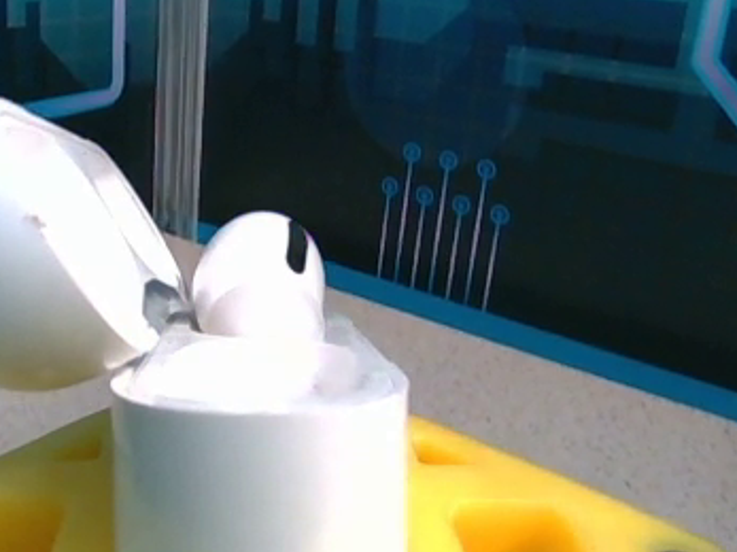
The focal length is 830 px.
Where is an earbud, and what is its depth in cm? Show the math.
Position in the image: (262, 274)
Edge pixels: (194, 276), (323, 276)
Apparent size = 323 - 194 = 129 px
Actual size ~ 1.4 cm
Distance from the camera = focal length * actual size / apparent size = 830 * 1.4 / 129 = 9.0 cm
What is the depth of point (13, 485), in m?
0.072
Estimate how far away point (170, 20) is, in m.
0.889
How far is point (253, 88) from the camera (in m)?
0.880
